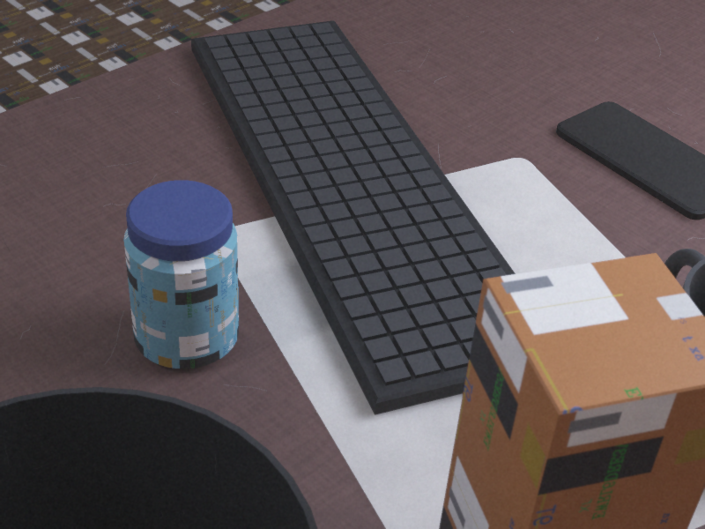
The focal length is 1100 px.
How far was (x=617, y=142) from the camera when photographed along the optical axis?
0.857m

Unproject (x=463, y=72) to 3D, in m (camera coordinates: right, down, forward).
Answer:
(0.095, -0.164, 0.941)

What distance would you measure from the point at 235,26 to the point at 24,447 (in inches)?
22.28

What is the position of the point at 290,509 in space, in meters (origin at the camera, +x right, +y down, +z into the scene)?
(-0.026, 0.103, 0.462)

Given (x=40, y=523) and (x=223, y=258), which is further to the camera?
(x=223, y=258)

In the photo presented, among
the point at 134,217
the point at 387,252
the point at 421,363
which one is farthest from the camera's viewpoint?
the point at 387,252

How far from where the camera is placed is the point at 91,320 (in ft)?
2.250

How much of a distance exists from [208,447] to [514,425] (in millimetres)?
155

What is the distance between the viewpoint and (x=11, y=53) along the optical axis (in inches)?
99.09

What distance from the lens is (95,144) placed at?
2.725 ft

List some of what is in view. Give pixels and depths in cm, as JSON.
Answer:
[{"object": "jar", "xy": [182, 273], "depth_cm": 60.2}]

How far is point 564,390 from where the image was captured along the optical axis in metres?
0.371

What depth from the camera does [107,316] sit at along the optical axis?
69.0 cm

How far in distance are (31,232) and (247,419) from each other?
0.740ft

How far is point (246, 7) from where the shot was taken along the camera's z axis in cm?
274.7

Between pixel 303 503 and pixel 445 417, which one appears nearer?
pixel 303 503

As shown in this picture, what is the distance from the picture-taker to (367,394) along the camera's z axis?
64.3 cm

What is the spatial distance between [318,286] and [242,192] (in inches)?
5.04
